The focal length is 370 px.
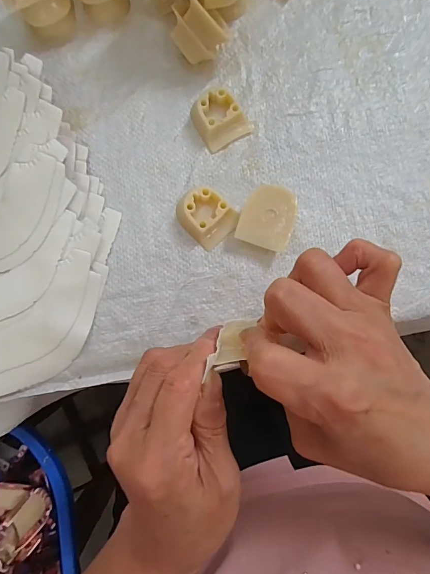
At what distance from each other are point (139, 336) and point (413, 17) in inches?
13.61

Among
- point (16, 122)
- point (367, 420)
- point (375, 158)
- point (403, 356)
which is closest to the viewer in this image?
point (367, 420)

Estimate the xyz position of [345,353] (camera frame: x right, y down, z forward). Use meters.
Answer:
(0.056, 0.028, 0.160)

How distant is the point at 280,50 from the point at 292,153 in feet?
0.294

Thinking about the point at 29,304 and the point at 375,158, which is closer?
the point at 29,304

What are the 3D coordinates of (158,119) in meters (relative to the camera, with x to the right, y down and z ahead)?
(-0.046, -0.136, 0.299)

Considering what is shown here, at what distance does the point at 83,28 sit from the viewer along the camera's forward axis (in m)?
0.307

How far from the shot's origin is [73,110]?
0.979 ft

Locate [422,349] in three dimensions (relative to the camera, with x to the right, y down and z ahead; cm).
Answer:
(56.0, 16.9, 101.7)

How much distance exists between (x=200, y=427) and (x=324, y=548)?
130 millimetres

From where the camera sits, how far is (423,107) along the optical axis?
0.998ft

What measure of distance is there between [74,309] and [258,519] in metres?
0.196

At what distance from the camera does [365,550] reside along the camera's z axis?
8.86 inches

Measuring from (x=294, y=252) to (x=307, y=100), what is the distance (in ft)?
0.417

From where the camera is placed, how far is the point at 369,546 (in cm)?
22.6

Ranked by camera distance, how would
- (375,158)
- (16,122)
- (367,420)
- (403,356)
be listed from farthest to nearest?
(375,158)
(16,122)
(403,356)
(367,420)

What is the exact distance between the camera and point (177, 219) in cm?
28.8

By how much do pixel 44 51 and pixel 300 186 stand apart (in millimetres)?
242

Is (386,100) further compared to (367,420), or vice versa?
(386,100)

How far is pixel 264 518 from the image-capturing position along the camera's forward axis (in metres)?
0.254

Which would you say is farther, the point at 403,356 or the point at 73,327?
the point at 73,327

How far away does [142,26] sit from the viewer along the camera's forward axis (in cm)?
30.7

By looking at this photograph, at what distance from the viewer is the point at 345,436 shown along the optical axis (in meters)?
0.155
